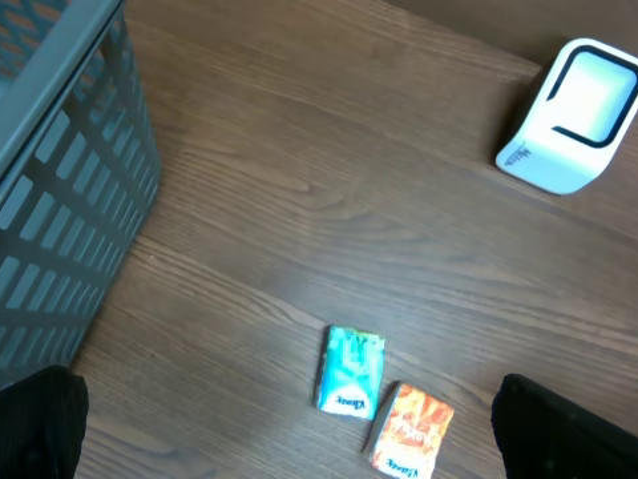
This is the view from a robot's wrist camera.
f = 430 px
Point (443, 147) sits forty-nine centimetres from the camera.
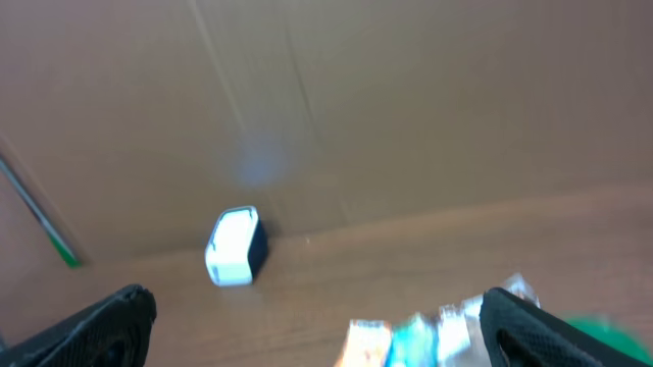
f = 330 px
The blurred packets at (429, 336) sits thirty-four centimetres from the camera.
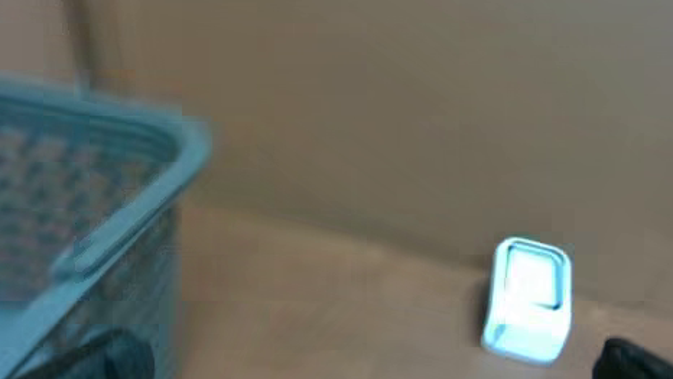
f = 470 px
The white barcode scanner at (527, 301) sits fifty-three centimetres from the camera.
